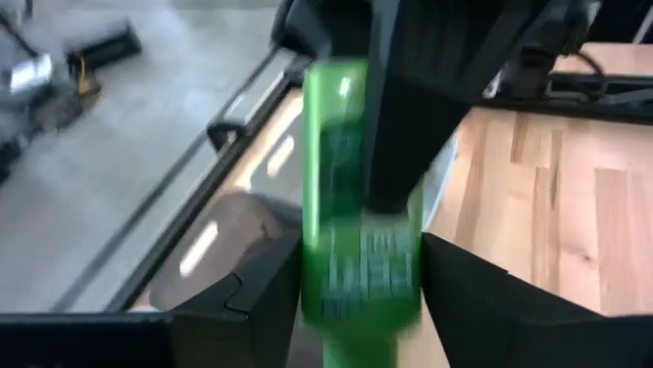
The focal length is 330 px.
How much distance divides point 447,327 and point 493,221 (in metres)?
0.32

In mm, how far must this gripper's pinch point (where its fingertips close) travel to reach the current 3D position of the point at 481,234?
296

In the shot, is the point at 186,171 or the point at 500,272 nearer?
the point at 500,272

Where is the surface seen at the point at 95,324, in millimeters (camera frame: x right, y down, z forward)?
(-25, 15, 35)

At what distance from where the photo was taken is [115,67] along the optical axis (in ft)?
9.53

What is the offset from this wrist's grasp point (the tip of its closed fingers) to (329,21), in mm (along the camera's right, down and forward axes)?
(-10, -78, 8)

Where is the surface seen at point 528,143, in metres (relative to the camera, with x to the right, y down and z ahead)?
(0.259, -0.056, 0.428)

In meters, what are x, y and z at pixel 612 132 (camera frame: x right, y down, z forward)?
(0.361, -0.069, 0.416)

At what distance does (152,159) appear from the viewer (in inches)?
77.64

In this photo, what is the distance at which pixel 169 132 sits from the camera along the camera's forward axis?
2.13 meters

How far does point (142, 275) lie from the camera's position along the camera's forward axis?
389 mm

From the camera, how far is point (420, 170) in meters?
0.09

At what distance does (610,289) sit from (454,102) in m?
0.34

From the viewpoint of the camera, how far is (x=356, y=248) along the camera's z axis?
0.09 meters

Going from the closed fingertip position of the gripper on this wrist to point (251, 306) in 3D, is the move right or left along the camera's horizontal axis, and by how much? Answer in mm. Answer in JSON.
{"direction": "left", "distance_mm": 24}

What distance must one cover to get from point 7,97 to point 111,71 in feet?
2.49

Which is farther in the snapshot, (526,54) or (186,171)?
(186,171)

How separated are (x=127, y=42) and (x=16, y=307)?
7.687 feet

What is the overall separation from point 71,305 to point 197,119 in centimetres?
125.3

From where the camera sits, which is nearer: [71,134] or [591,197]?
[591,197]

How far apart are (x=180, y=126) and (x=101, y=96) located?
0.99 m

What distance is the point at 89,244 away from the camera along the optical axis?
1.62 meters

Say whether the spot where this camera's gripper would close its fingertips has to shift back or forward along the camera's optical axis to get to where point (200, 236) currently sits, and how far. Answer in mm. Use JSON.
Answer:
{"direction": "forward", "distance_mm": 223}

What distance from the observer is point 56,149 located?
221.1 cm

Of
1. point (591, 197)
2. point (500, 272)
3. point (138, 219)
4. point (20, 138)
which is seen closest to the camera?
point (500, 272)

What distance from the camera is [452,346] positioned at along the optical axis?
0.08 m

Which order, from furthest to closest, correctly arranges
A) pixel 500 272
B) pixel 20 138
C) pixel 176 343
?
pixel 20 138
pixel 500 272
pixel 176 343
